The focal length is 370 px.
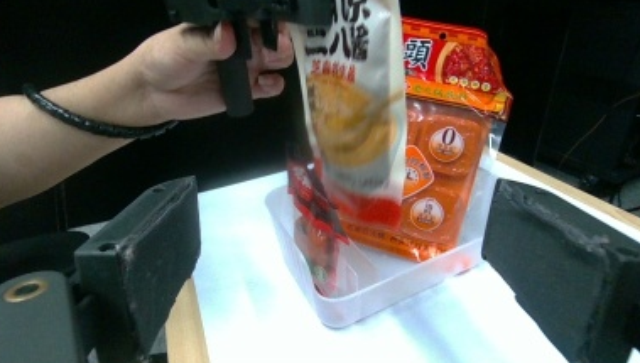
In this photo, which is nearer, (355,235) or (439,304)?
(439,304)

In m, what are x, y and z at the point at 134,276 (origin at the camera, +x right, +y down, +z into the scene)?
(-0.032, 0.016, 0.061)

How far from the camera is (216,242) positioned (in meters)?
0.484

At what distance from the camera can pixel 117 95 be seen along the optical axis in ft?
0.980

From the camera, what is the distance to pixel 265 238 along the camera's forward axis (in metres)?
0.484

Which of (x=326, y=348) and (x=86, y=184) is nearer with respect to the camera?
(x=326, y=348)

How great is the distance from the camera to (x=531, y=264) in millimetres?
74

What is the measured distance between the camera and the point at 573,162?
4.833 feet

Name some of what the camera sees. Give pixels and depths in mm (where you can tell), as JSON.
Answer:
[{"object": "glossy spouted pouch", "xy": [353, 107], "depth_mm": 203}, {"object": "stiff orange packet", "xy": [444, 149], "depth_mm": 406}, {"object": "clear plastic tray", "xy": [370, 297]}]

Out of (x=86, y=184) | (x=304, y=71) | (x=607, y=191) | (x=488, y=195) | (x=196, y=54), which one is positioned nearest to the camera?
(x=304, y=71)

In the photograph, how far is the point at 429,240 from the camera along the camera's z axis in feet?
1.375

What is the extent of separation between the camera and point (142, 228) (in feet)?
0.216

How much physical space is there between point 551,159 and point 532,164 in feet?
0.224

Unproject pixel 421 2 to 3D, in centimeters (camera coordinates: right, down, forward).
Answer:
(36.0, -63.9, 132.0)

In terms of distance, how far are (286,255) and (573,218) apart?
1.168ft

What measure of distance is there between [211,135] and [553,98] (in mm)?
1252

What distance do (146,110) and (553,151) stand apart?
1.600 meters

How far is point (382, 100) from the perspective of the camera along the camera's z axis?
0.186m
